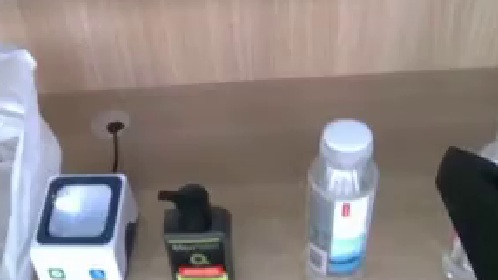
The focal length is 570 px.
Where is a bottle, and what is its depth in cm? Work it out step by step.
Pixel: (342, 169)
Edge pixels: (309, 203), (371, 206)
Size in the image = sqrt((371 - 309)^2 + (206 - 203)^2) = 62 px
Actual size: about 5.1 cm
Distance from the camera = focal length * actual size / size in the image = 570 * 5.1 / 62 = 46.9 cm
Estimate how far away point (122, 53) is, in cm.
79.8
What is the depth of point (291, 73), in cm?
80.2
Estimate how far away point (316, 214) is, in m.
0.491
